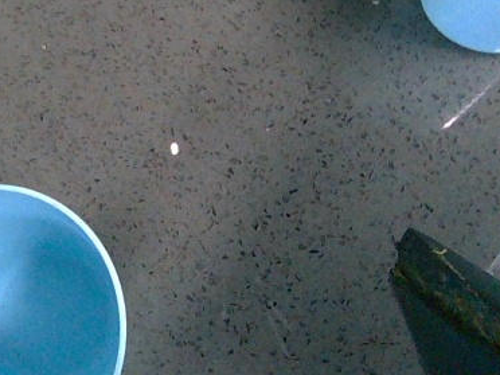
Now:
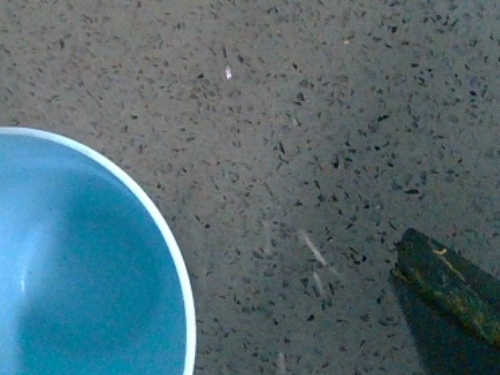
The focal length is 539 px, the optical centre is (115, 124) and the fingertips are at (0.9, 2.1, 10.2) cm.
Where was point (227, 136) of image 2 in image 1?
[171, 199]
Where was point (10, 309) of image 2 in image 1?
out of view
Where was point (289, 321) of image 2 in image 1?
[213, 354]
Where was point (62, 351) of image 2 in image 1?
[23, 373]
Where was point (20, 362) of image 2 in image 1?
out of view
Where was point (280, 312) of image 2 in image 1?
[206, 346]
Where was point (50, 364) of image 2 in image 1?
out of view
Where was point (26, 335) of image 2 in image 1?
out of view
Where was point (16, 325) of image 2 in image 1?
out of view
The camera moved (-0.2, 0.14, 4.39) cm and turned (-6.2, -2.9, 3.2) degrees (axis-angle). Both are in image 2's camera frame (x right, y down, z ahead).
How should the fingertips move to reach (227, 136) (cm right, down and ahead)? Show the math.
Match in image 1: (171, 199)
Lens distortion: small
With the camera's turn undone = (171, 199) rotated by (6.2, 2.9, -3.2) degrees = (201, 137)
Parallax in x = 201 − 227 = -26 px
Pixels from centre = 201 − 115 = 86 px
Depth = (focal length × move right − pixels from centre × move ahead) / parallax = (539 × (-0.2) − 86 × 4.39) / (-26) = (-107.8 − 377.54) / (-26) = -485.34 / (-26) = 18.7 cm
Right of the camera = (x − centre x) × depth / focal length = (227 − 115) × 18.7 / 539 = 3.9 cm
Down from the camera = (y − centre y) × depth / focal length = (136 − 124) × 18.7 / 539 = 0.4 cm
Offset = (right, down, depth) − fingertips = (3.9, 0.4, 18.7) − (0.9, 2.1, 10.2) = (3.0, -1.7, 8.5) cm
Is that point where the fingertips would close? no
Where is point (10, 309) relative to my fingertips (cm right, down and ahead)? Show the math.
Match in image 1: out of view, so can't triangulate
Depth by eye ≈ 18.1 cm
Right of the camera = (x − centre x) × depth / focal length = (10 − 115) × 18.1 / 539 = -3.5 cm
Down from the camera = (y − centre y) × depth / focal length = (309 − 124) × 18.1 / 539 = 6.2 cm
Offset = (right, down, depth) − fingertips = (-3.5, 6.2, 18.1) − (0.9, 2.1, 10.2) = (-4.4, 4.1, 7.9) cm
Is that point where the fingertips would close? no
